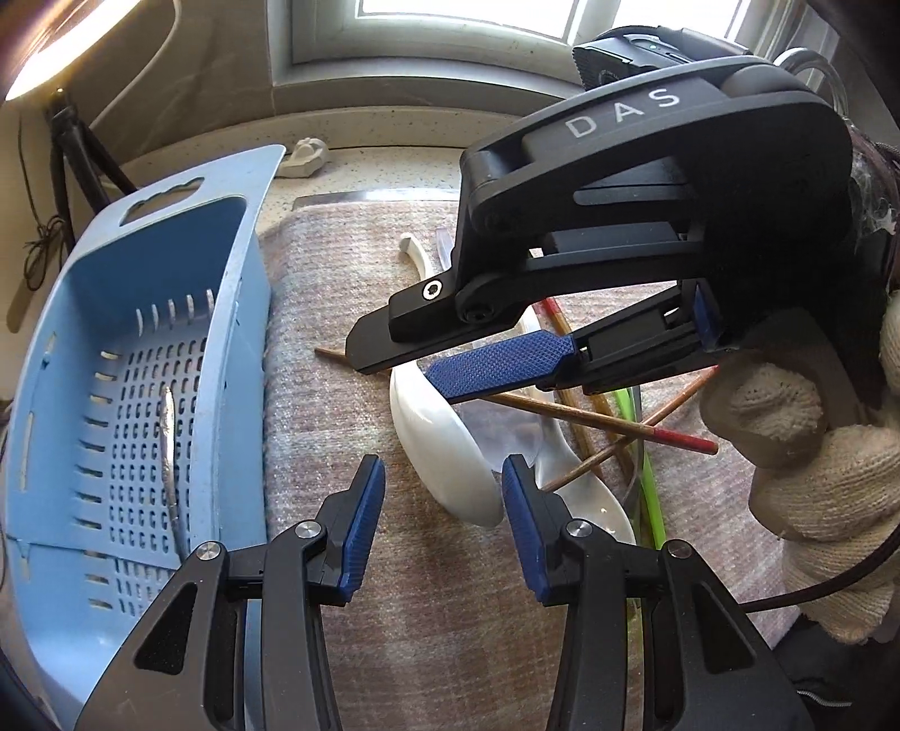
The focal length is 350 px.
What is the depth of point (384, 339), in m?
0.098
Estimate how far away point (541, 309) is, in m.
0.198
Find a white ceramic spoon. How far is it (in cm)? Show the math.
Position in the image: (442, 450)
Edges: (412, 465), (468, 432)
Span in the image = √((468 − 412)² + (465 − 432)²) = 65 px
Real span ≈ 2.4 cm
Distance from the camera = focal length × real span ÷ span in the image = 350 × 2.4 ÷ 65 = 12.9 cm
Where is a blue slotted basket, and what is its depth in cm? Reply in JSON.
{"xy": [161, 298], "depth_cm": 17.7}
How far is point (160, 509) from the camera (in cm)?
13.5
